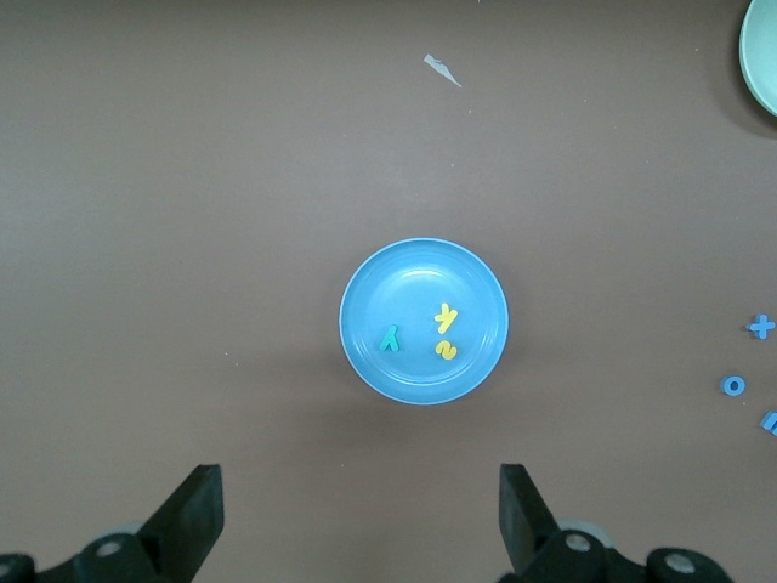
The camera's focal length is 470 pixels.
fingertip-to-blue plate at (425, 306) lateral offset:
Right by 49 mm
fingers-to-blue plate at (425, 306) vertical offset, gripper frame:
Up by 15 mm
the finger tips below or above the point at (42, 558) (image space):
Above
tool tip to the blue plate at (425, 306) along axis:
405 mm
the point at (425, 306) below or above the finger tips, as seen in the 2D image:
Above
